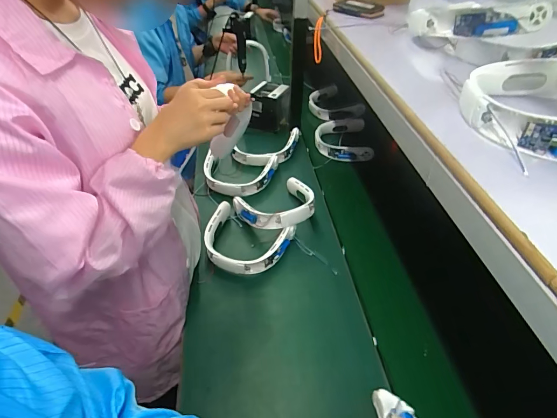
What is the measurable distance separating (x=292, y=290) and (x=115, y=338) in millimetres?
386

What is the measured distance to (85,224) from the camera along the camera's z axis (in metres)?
0.439

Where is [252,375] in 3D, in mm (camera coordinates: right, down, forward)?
(-52, 328, 692)

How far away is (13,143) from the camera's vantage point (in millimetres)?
370

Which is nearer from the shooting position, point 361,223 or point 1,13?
point 1,13

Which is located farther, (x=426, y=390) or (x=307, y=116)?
(x=307, y=116)

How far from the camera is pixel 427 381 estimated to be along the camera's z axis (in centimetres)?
70.1

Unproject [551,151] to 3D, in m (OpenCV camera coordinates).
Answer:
(0.304, -0.064, 0.390)

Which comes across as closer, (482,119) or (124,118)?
(482,119)

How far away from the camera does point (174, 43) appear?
136.4 centimetres

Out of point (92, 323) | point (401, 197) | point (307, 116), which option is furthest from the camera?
point (307, 116)

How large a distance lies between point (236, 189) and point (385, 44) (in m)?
0.553

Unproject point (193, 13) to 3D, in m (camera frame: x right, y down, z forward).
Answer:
(-0.424, -0.970, 1.742)

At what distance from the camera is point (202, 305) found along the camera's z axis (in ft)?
2.609

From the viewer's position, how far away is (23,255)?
41.1 centimetres

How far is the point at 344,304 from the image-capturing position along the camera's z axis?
2.566 feet

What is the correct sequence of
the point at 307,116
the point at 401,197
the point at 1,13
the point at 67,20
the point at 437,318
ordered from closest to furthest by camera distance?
the point at 1,13, the point at 67,20, the point at 437,318, the point at 401,197, the point at 307,116

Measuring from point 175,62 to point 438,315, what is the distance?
50.91 inches

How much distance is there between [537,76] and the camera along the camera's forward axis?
483 mm

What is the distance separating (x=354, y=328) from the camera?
0.733m

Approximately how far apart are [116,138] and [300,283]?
531 mm

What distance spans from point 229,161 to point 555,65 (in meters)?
0.883

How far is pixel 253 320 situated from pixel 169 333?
0.177 metres
